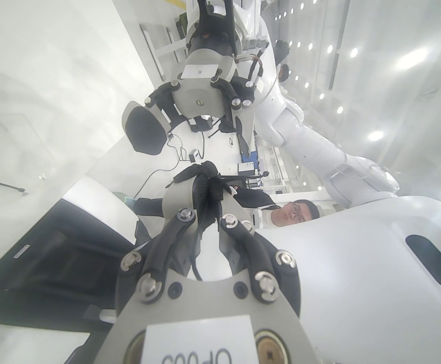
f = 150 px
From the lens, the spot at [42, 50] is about 248 millimetres away.
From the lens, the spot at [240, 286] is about 62 millimetres away.
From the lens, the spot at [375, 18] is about 3189 millimetres away.
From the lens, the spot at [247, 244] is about 77 millimetres away.
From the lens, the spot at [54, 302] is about 466 millimetres away.
